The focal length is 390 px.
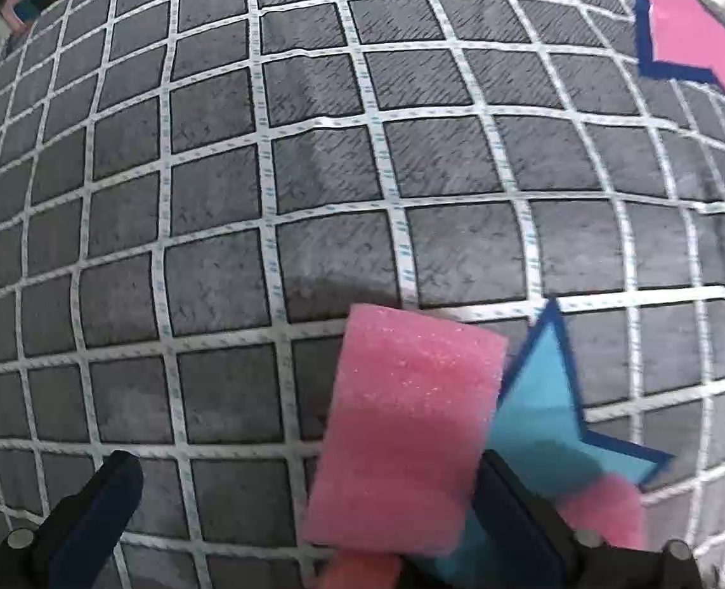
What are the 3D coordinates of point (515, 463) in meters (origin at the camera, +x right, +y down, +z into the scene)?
(0.046, 0.047, 0.099)

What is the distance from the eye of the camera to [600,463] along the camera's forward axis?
0.10 meters

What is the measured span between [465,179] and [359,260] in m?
0.04

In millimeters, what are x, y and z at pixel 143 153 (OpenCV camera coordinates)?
(-77, -54, 120)

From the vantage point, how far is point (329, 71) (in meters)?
0.12

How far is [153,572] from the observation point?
97mm

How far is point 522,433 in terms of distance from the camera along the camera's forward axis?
0.10m

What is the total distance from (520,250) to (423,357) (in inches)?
1.85

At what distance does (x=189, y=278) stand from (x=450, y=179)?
0.08m

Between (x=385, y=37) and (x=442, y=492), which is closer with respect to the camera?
(x=442, y=492)

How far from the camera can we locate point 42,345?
4.37 inches

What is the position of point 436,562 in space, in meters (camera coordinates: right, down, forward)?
(0.025, 0.076, 0.093)

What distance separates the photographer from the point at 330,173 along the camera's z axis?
11.4 centimetres

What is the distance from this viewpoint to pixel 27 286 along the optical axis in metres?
0.12

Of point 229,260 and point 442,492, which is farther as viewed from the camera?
point 229,260

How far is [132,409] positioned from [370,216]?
0.10m

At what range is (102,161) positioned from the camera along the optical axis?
0.12 metres

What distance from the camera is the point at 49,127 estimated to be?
0.413ft

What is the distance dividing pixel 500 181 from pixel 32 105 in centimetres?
21.7

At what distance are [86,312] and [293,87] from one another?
107mm

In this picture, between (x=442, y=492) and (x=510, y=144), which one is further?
(x=510, y=144)
